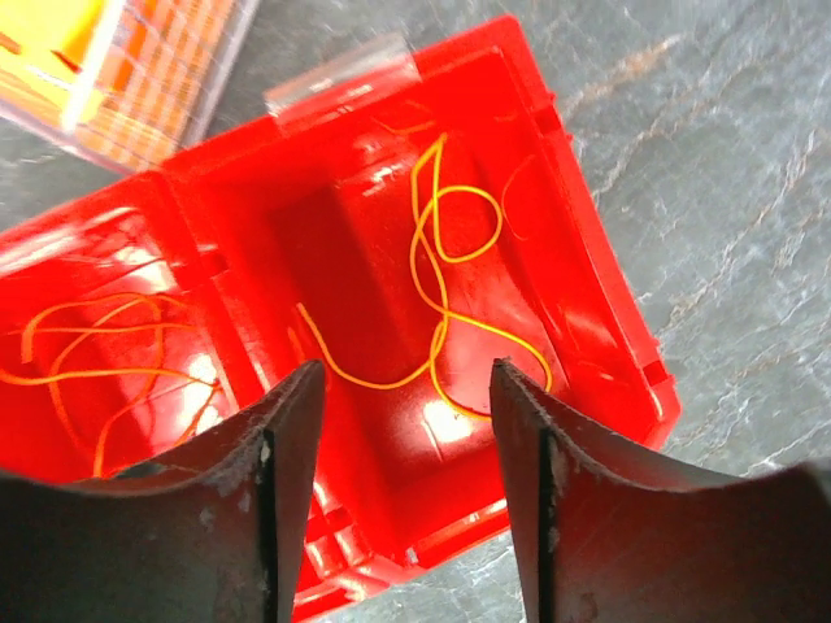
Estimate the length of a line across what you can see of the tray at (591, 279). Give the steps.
True size ≈ 16.8 cm
Edges: (215, 138), (406, 579)
Size in the image = sqrt((406 - 215)^2 + (579 - 138)^2) = 481 px
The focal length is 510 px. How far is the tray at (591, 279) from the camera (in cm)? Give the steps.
Distance from the camera = focal length * true size / size in the image = 510 * 16.8 / 481 = 17.8 cm
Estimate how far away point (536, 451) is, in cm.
9.7
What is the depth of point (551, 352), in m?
0.23
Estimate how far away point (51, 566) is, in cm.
4.2
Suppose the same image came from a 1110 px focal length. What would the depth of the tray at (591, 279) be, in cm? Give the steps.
Distance from the camera = focal length * true size / size in the image = 1110 * 16.8 / 481 = 38.8 cm
